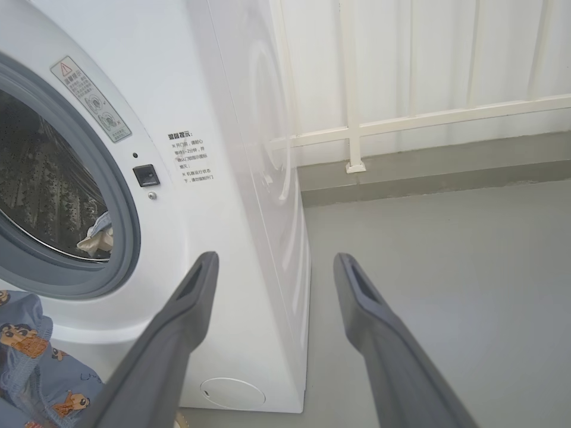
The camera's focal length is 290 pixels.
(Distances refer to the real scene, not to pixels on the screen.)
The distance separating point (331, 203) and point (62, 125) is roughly 96.1 cm.
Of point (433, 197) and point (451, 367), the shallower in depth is point (451, 367).
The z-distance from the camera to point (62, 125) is 28.1 cm.
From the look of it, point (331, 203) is 115.5 cm from the camera.
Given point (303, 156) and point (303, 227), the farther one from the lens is point (303, 156).
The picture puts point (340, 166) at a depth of 127.2 cm.
